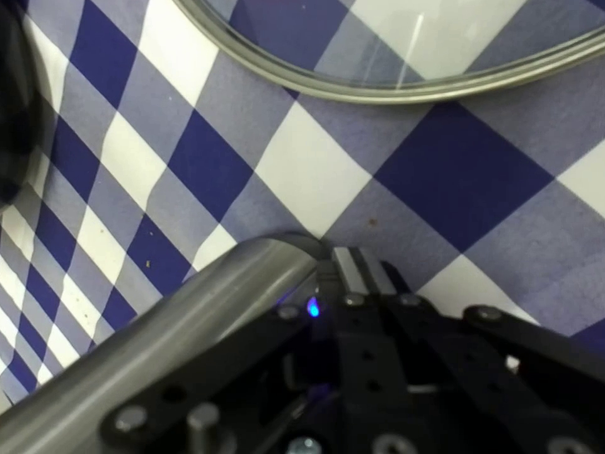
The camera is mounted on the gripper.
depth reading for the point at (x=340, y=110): 189 mm
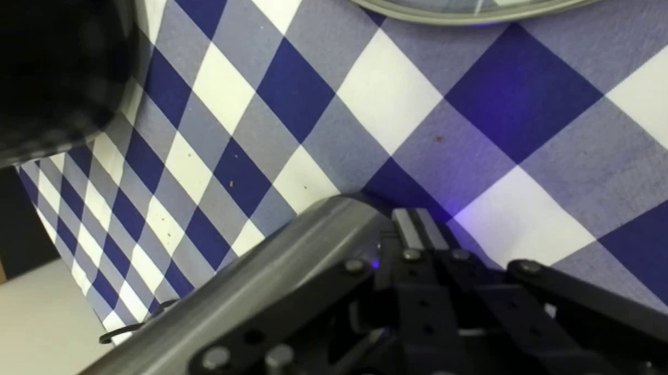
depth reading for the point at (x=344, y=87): 220 mm
